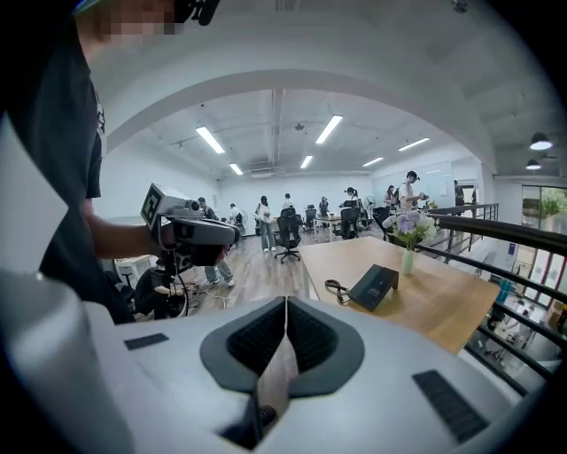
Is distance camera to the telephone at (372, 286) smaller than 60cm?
yep
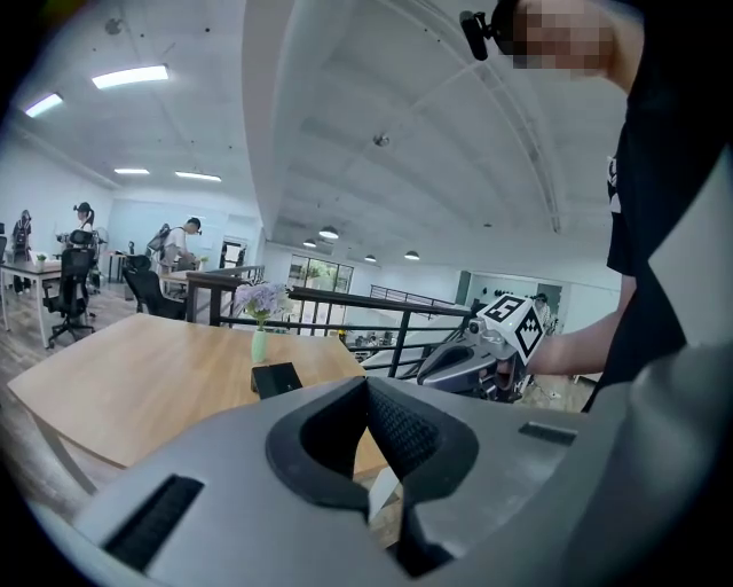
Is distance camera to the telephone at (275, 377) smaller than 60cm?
yep
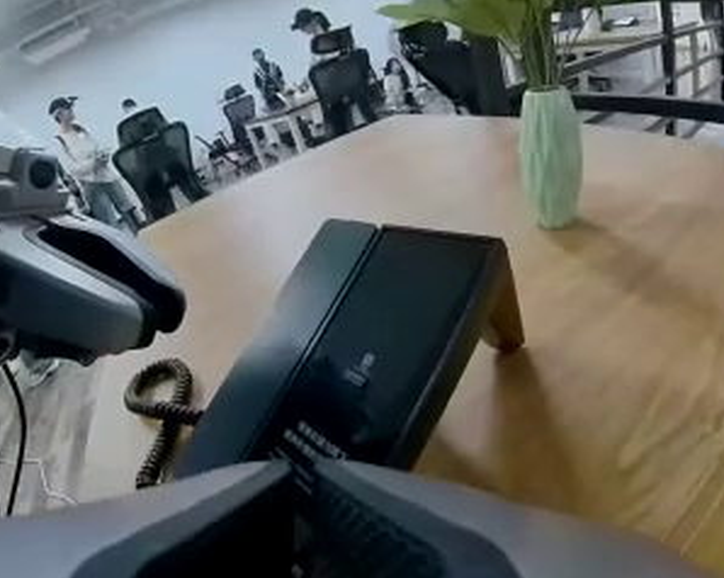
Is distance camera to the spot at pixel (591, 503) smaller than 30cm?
yep
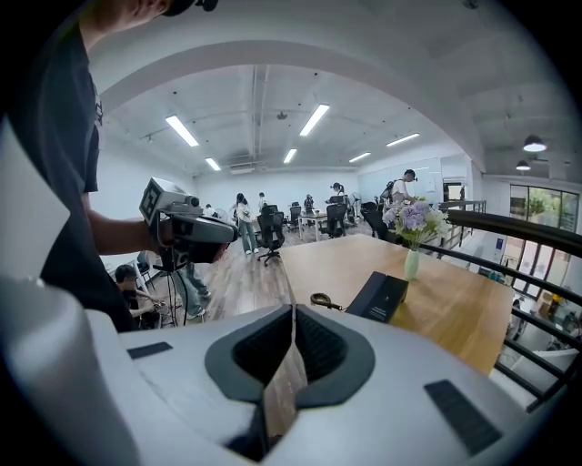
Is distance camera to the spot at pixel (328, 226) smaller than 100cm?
nope
